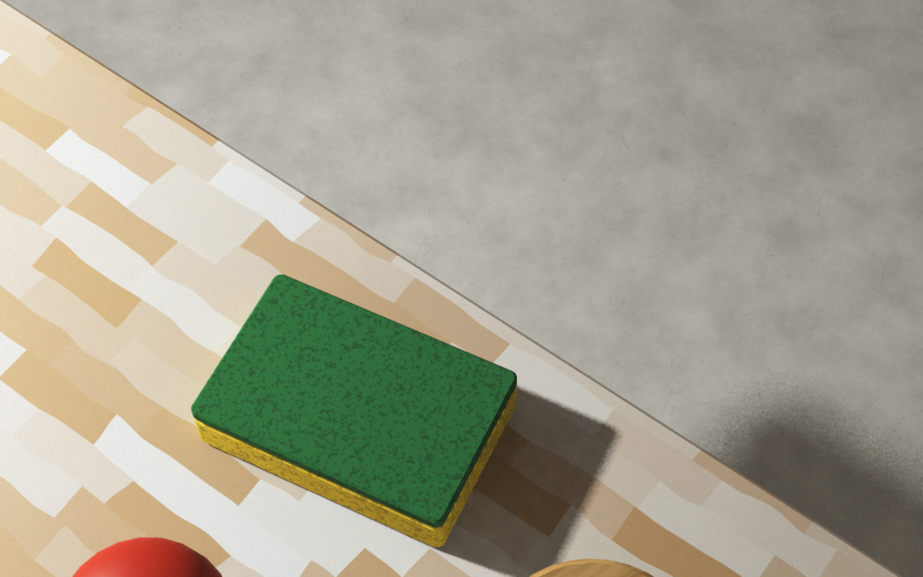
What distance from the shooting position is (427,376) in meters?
0.578

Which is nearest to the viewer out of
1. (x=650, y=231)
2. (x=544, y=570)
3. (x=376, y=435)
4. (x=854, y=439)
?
(x=544, y=570)

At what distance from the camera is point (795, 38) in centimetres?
164.2

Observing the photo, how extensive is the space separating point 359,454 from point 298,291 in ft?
0.248

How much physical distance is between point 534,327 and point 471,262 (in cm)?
9.6

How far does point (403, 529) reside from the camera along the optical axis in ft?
1.864

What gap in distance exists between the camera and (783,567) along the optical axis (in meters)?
0.566

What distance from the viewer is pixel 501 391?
0.575 meters

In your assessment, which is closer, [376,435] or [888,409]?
[376,435]

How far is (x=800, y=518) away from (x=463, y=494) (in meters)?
0.129

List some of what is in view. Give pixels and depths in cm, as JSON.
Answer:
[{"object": "sponge", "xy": [357, 408], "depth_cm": 57.1}]

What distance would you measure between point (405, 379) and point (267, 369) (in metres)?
0.053

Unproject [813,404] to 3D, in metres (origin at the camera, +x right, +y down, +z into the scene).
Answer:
(0.329, 0.109, 1.411)

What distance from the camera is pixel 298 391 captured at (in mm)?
575

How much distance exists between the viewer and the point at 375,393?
575mm

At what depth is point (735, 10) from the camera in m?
1.662

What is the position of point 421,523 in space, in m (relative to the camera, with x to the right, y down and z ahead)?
(-0.015, 0.086, 0.555)

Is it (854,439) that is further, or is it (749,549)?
(854,439)
